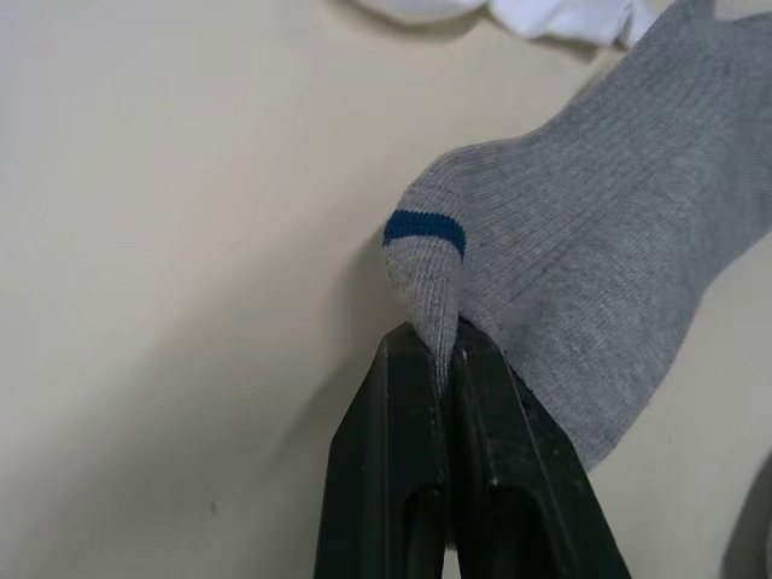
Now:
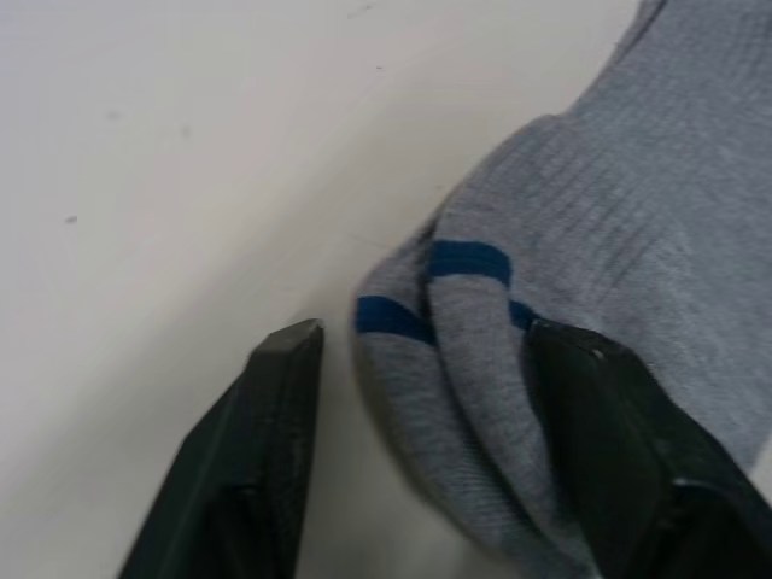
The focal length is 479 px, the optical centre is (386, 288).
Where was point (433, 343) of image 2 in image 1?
moved
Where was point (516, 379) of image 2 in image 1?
moved
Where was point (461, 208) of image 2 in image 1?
moved
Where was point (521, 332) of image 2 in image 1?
moved
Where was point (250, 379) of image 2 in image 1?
on the gripper
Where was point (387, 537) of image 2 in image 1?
out of view
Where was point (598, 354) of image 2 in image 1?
on the gripper
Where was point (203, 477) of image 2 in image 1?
on the gripper
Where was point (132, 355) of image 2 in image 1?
out of view
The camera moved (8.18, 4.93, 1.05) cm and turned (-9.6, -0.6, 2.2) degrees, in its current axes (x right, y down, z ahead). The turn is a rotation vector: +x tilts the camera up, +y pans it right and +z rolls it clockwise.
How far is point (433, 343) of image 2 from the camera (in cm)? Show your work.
Match in image 1: it moved, so can't triangulate
Depth by eye ≈ 8.6 cm
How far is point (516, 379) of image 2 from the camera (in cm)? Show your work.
Match in image 1: it moved, so can't triangulate
Depth by eye ≈ 8.3 cm
